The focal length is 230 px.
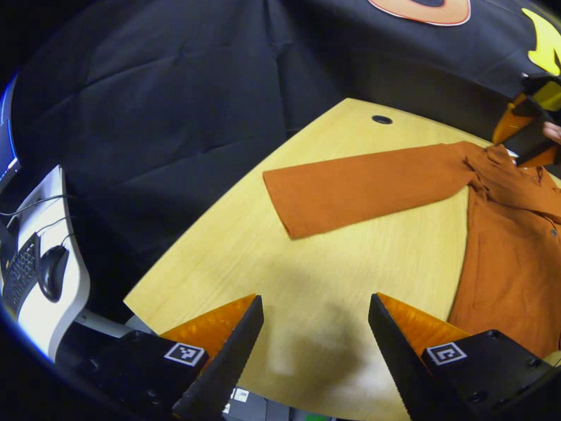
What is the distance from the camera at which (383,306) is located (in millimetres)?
113

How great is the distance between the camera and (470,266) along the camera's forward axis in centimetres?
19.3

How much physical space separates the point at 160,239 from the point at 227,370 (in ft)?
2.826

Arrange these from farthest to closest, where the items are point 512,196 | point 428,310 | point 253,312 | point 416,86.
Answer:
1. point 416,86
2. point 512,196
3. point 428,310
4. point 253,312

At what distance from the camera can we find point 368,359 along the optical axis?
0.482ft

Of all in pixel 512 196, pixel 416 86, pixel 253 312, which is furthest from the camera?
pixel 416 86

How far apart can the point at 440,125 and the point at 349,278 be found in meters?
0.556

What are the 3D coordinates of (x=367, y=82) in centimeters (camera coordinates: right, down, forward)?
(23.2, -42.0, 51.3)

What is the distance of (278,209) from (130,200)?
1.988 ft

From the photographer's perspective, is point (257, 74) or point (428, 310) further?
point (257, 74)

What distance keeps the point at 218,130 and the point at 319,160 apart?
425 mm

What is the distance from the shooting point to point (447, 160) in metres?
0.333

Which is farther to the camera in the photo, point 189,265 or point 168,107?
point 168,107

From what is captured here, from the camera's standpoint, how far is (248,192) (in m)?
0.307

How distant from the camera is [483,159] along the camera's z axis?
1.094 feet

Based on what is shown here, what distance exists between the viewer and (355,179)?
12.18 inches

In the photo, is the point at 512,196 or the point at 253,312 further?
the point at 512,196

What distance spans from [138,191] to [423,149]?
78.5 cm

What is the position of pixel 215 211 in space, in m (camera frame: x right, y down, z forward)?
(-0.085, 0.002, 0.283)

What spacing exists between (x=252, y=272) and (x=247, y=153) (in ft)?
1.922

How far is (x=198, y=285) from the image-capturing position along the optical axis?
0.211 m

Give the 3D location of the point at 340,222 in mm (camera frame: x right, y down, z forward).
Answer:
(71, 16, 261)

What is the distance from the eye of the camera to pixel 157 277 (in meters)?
0.217
